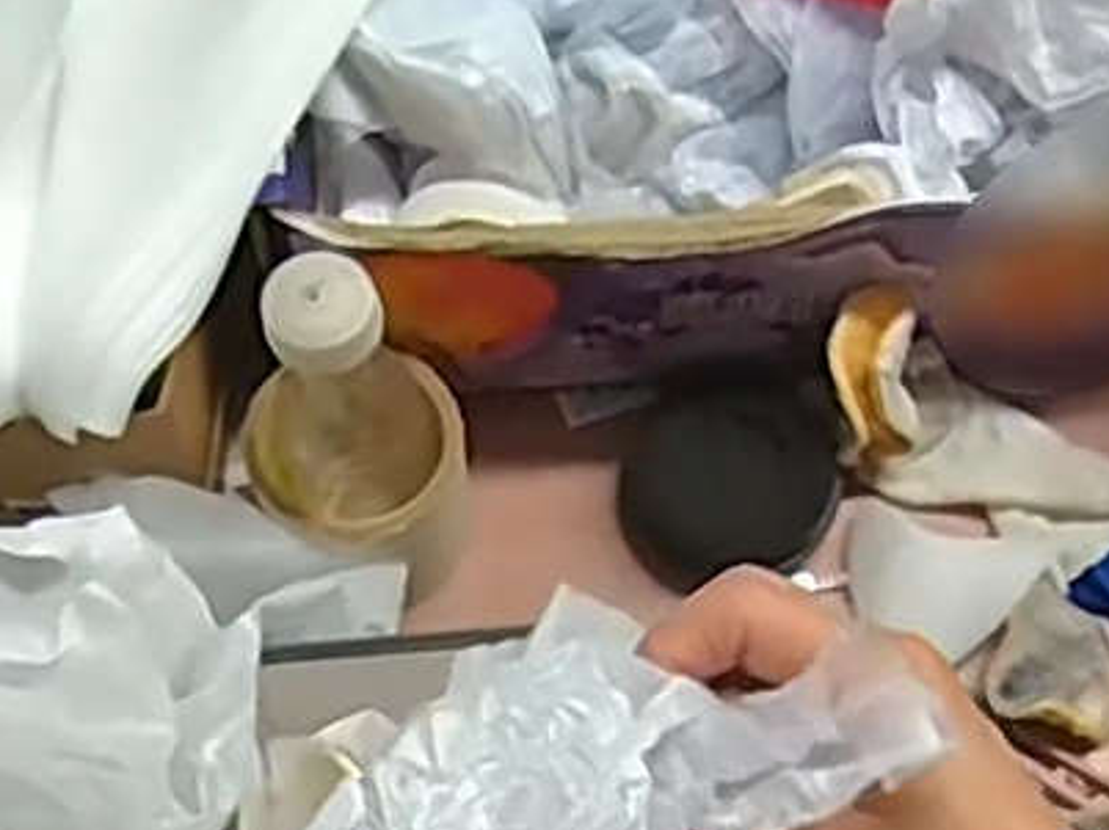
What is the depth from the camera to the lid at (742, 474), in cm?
70.6
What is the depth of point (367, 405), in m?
0.59
